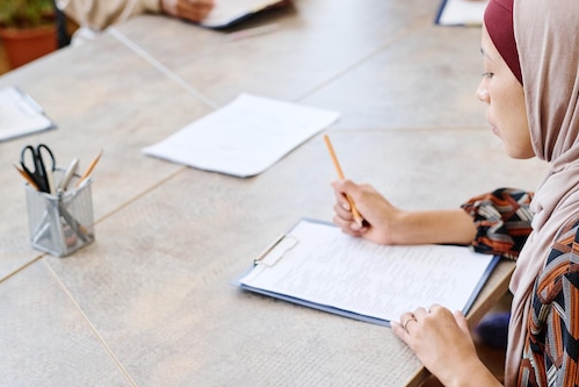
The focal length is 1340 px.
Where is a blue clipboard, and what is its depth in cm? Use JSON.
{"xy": [323, 307], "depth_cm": 152.7}
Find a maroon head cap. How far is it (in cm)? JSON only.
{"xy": [504, 23], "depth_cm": 141.8}
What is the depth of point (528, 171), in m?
1.803
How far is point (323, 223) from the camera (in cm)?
169.0
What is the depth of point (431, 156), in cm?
185.1
